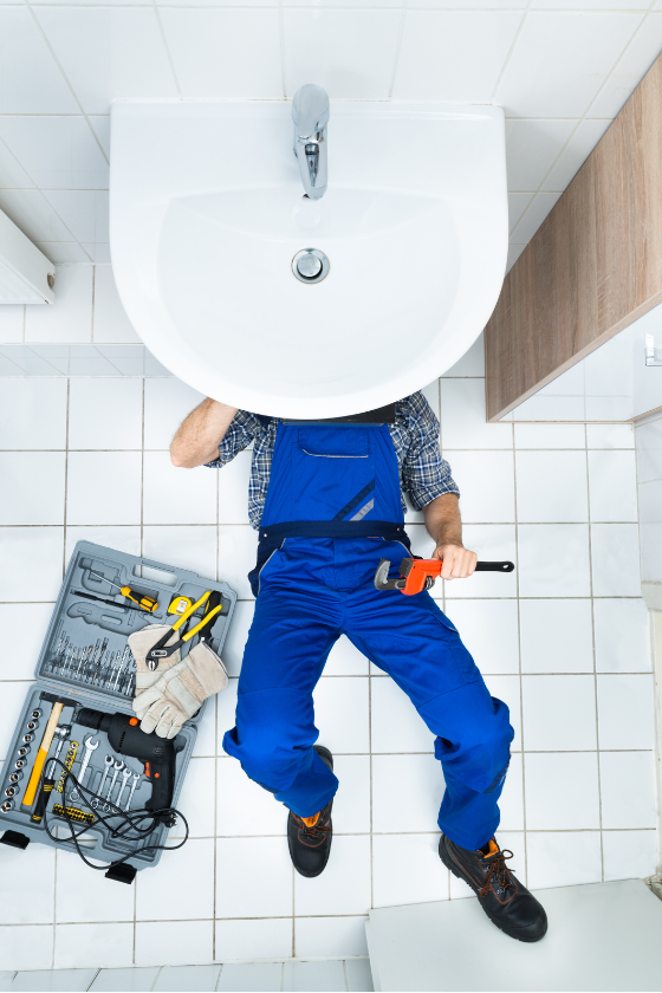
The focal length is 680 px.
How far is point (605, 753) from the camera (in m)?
1.623
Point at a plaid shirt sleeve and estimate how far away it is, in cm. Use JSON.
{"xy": [423, 454], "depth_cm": 133.4}
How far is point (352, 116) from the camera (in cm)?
94.6
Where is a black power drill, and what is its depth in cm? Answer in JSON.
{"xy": [141, 751], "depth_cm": 149.1}
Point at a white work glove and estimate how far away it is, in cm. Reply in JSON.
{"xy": [181, 692], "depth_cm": 148.0}
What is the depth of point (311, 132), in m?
0.847
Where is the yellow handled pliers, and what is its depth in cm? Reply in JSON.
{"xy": [175, 627], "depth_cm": 152.8}
